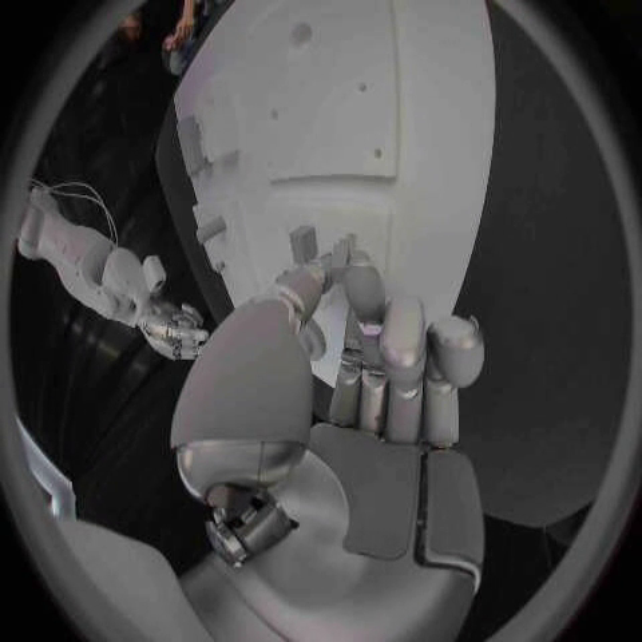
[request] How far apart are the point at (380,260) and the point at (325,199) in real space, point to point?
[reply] about 0.056m
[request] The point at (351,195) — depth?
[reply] about 0.117m
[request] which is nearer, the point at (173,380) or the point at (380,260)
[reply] the point at (380,260)
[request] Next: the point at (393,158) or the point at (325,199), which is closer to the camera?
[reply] the point at (393,158)
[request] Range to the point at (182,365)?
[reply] about 1.071m
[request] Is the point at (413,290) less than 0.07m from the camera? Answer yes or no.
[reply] no
